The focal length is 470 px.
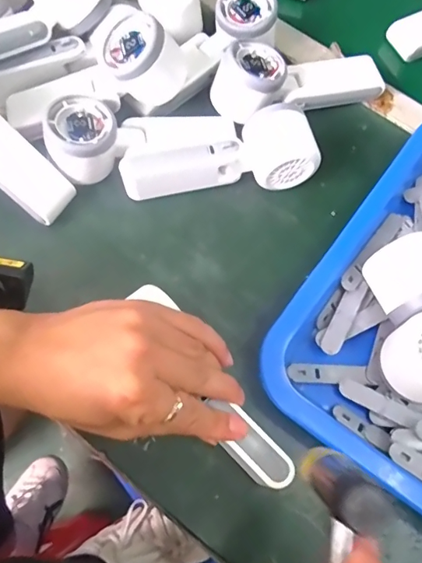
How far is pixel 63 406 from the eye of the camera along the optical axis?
268mm

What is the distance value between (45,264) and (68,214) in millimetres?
52

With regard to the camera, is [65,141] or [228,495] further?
[65,141]

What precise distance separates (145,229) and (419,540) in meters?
0.317

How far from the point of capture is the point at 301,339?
368mm

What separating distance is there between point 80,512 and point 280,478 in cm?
87.1

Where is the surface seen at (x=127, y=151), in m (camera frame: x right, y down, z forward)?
(-0.072, -0.112, 0.404)

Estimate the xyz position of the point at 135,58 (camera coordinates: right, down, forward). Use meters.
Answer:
(-0.061, -0.181, 0.381)

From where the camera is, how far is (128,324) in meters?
0.262

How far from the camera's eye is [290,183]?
1.380 feet

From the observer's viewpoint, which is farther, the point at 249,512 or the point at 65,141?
the point at 65,141

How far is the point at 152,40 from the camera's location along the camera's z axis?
37.4 cm

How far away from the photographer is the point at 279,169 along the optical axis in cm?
39.7

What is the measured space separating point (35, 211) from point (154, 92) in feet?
0.495

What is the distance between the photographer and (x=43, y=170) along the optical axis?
0.384 metres

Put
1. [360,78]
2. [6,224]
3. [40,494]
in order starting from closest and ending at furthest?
[6,224], [360,78], [40,494]

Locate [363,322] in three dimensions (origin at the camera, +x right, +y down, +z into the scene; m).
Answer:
(0.121, 0.032, 0.370)

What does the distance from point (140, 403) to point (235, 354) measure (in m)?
0.135

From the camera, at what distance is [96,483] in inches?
40.89

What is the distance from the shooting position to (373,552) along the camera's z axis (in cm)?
21.8

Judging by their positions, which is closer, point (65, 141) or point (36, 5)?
point (65, 141)

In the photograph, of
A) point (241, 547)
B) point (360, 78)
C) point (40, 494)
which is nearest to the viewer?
point (241, 547)

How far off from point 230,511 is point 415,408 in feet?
0.505
